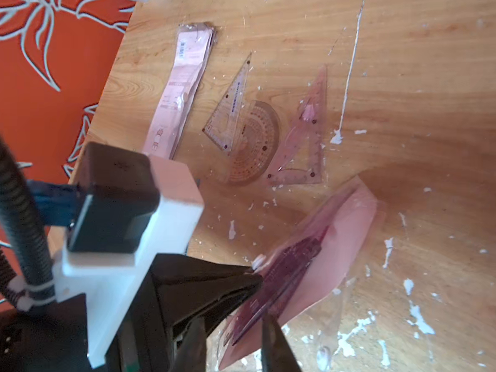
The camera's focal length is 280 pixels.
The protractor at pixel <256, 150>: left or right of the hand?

right

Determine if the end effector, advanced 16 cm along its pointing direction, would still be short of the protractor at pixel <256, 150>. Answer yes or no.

Yes.

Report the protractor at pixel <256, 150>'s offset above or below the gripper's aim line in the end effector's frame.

3.2 cm down.

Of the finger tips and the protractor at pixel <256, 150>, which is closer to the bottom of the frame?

The finger tips.

